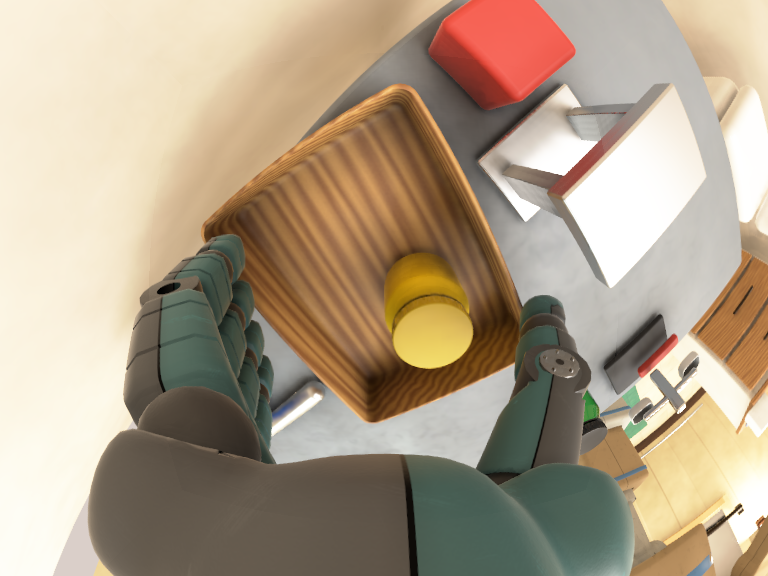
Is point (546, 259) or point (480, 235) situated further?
point (546, 259)

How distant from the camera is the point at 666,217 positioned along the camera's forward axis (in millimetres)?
101

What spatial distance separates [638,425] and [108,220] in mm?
3202

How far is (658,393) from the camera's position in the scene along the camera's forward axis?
1563 mm

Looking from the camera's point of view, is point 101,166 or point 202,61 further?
point 202,61

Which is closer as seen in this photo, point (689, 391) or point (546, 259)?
point (546, 259)

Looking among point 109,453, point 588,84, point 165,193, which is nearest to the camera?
point 109,453

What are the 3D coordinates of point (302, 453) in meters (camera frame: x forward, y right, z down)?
(0.347, -0.109, 0.221)

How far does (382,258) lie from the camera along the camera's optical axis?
0.728ft

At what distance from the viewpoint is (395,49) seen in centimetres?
15.6

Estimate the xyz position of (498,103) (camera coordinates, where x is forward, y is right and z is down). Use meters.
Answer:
(0.143, 0.067, -0.108)

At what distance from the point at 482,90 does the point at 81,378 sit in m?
0.72

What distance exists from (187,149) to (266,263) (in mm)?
245

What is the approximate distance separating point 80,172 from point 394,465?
305 millimetres

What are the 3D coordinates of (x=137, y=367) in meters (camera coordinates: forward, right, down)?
(0.048, -0.054, 0.017)

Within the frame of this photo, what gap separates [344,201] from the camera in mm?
202

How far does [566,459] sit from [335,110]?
22.1cm

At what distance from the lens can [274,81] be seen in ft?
1.16

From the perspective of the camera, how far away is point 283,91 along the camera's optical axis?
41.0 centimetres

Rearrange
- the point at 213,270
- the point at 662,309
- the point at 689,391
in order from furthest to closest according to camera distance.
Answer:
the point at 689,391, the point at 662,309, the point at 213,270

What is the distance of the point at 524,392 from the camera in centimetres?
9.8

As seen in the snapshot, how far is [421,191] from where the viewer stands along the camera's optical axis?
19.9 cm

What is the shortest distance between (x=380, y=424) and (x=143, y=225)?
416 millimetres
